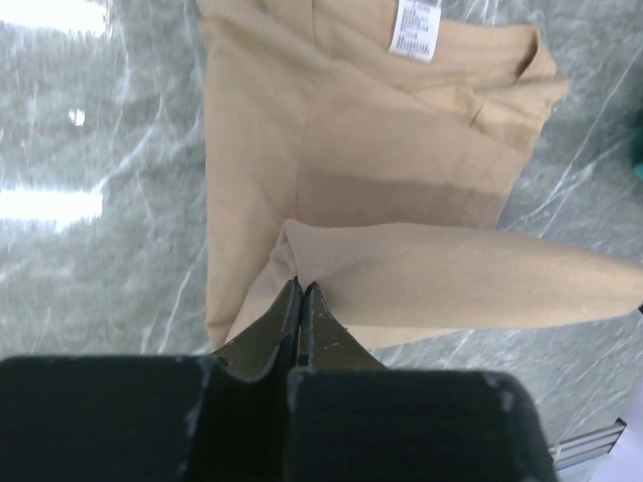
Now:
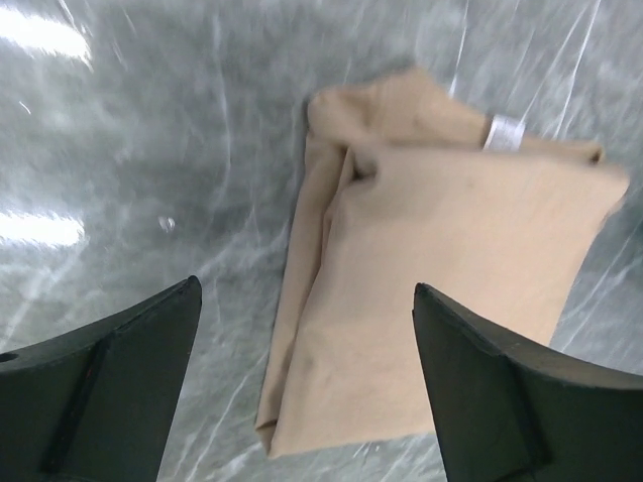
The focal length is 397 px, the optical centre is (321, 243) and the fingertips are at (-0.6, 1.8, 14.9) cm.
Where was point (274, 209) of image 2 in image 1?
[182, 100]
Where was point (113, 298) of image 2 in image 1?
[41, 192]
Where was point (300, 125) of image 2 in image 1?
[191, 9]
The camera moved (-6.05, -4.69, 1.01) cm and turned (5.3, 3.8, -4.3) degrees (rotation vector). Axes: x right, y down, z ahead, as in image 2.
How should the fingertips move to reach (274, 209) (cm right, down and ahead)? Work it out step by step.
In image 1: (182, 100)
Lens distortion: small
With the camera's turn undone = (182, 100) rotated by (-5.3, -3.8, 4.3) degrees = (166, 126)
Shift in x = 166 - 274 = -108 px
Pixels from centre = 166 - 321 = -155 px
Depth = (focal length · move right - pixels from centre · move ahead) / shift = (397 · (-6.05) - (-155) · 1.01) / (-108) = (-2401.85 - (-156.55)) / (-108) = -2245.3 / (-108) = 20.8 cm
Right of the camera = (x - centre x) · depth / focal length = (274 - 321) · 20.8 / 397 = -2.5 cm
Down from the camera = (y - centre y) · depth / focal length = (209 - 243) · 20.8 / 397 = -1.8 cm
Offset = (right, down, depth) - fingertips = (-2.5, -1.8, 20.8) - (-0.6, 1.8, 14.9) = (-1.9, -3.6, 5.9) cm
Between the fingers? no
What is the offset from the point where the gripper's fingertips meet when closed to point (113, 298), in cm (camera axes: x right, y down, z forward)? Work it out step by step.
In image 1: (41, 192)
Lens distortion: small
With the camera's turn undone = (41, 192) rotated by (-5.3, -3.8, 4.3) degrees = (6, 205)
Shift in x = 6 - 113 = -107 px
Pixels from centre = 6 - 321 = -315 px
Depth = (focal length · move right - pixels from centre · move ahead) / shift = (397 · (-6.05) - (-315) · 1.01) / (-107) = (-2401.85 - (-318.15)) / (-107) = -2083.7 / (-107) = 19.5 cm
Right of the camera = (x - centre x) · depth / focal length = (113 - 321) · 19.5 / 397 = -10.2 cm
Down from the camera = (y - centre y) · depth / focal length = (298 - 243) · 19.5 / 397 = 2.7 cm
Offset = (right, down, depth) - fingertips = (-10.2, 2.7, 19.5) - (-0.6, 1.8, 14.9) = (-9.6, 0.9, 4.6) cm
Between the fingers? no
